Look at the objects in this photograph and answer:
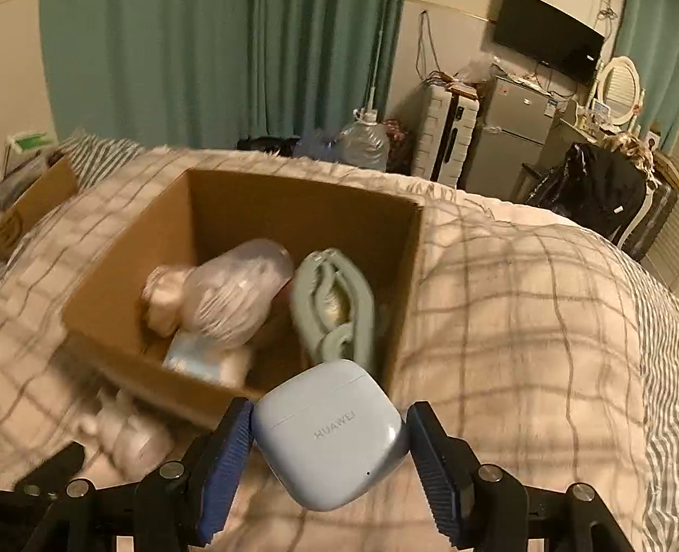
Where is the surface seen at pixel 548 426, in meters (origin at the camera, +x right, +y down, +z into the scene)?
(0.150, 0.101, 0.187)

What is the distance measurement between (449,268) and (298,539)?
10.93 inches

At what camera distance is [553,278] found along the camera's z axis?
0.932ft

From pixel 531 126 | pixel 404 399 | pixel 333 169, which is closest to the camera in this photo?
pixel 404 399

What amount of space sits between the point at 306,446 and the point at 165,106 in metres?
1.527

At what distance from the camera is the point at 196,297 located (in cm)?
24.3

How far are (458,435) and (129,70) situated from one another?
136.1 centimetres

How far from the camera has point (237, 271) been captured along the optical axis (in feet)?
0.827

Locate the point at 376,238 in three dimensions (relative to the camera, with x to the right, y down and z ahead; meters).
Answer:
(0.032, -0.033, 0.292)

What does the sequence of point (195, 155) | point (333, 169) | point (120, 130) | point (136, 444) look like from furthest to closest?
point (120, 130) > point (333, 169) > point (195, 155) > point (136, 444)

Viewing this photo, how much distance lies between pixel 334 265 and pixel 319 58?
215.5cm

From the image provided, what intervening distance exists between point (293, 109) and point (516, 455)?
92.60 inches

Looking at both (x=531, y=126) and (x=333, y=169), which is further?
(x=531, y=126)

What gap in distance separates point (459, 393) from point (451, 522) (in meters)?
0.186

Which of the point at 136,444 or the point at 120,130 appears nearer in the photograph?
the point at 136,444

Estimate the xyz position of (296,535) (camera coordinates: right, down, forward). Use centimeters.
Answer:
(-2.6, 15.3, 15.7)

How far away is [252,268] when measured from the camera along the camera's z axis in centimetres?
26.1

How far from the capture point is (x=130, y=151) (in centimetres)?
53.7

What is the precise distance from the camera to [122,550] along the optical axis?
0.408 ft

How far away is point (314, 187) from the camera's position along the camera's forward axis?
0.272 metres

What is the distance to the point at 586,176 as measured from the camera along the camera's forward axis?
994 millimetres

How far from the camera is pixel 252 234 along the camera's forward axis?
1.046 feet

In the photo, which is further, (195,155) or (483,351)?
(195,155)
